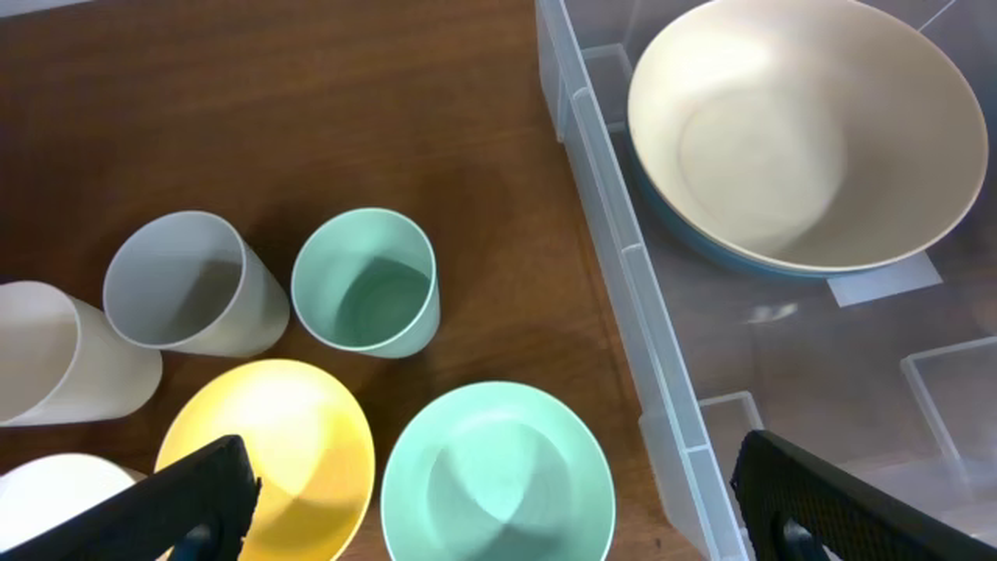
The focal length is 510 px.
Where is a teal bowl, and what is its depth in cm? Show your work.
Location: (496, 491)
Endpoints: (387, 471), (608, 471)
Size in the image = 608 - 387 = 221 px
Real size ≈ 11.8 cm
Depth = focal length · real size / size in the image = 510 · 11.8 / 221 = 27.2 cm
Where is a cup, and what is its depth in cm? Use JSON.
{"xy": [365, 290], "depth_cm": 33.7}
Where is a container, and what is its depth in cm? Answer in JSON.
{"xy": [745, 343], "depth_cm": 32.5}
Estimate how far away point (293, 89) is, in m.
0.410
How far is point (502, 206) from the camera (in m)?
0.367
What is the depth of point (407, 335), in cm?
25.8
